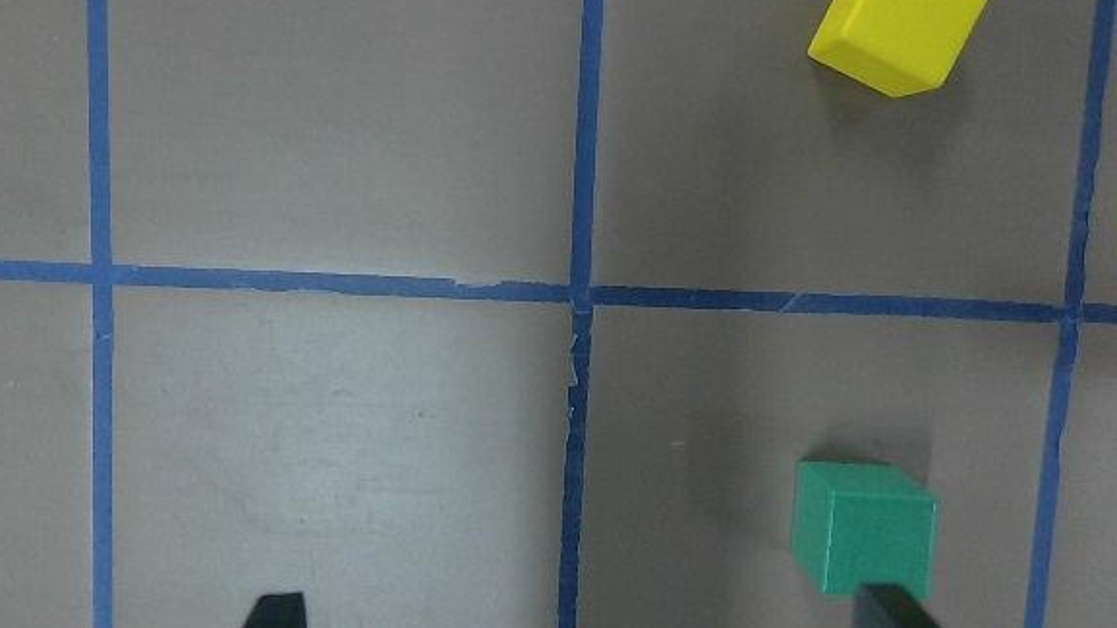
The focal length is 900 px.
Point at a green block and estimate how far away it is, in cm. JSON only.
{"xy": [866, 520], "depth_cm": 40.3}
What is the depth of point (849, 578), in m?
0.41
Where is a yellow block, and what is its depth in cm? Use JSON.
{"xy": [905, 12], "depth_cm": 38.0}
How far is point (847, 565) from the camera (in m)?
0.41
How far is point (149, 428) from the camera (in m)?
0.46
